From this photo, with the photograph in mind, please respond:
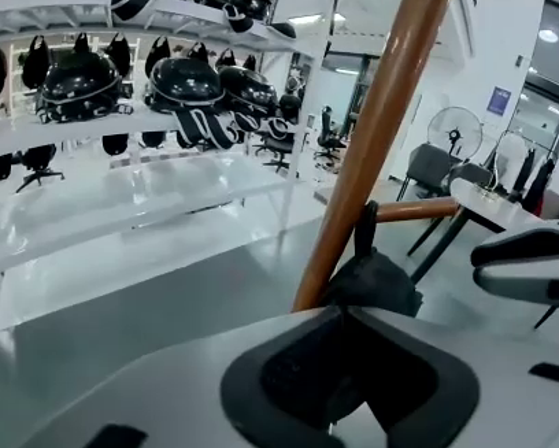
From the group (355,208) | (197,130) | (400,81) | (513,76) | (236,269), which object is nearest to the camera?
(400,81)

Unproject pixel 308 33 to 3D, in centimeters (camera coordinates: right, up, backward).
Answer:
(43.2, 480.6, -401.3)

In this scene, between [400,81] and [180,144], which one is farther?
[180,144]

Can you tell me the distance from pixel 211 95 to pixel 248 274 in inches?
35.90

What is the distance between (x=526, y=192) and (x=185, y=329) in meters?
4.255

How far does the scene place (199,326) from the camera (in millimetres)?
898

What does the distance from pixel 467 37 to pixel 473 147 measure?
1815 millimetres

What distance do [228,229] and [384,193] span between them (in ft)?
7.258

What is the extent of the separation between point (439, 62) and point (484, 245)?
4.479 metres

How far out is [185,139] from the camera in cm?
73.3

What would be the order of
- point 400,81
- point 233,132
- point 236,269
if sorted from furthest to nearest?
point 236,269 > point 233,132 > point 400,81

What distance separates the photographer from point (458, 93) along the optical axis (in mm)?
2275

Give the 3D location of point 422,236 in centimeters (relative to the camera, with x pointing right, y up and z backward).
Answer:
(103.3, -11.2, -127.2)

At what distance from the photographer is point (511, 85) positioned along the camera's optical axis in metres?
1.533

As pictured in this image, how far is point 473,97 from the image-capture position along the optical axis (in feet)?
6.917

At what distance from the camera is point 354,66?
397.2 centimetres

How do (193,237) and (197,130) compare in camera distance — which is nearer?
(197,130)

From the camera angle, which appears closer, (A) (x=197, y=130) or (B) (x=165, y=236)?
(A) (x=197, y=130)

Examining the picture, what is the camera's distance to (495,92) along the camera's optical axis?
1.792 m

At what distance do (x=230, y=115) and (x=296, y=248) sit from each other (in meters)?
0.902

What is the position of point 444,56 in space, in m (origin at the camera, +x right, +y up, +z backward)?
(2.746, 3.033, -2.190)

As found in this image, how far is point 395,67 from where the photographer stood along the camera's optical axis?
97 mm

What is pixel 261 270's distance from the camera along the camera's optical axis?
121.4 centimetres
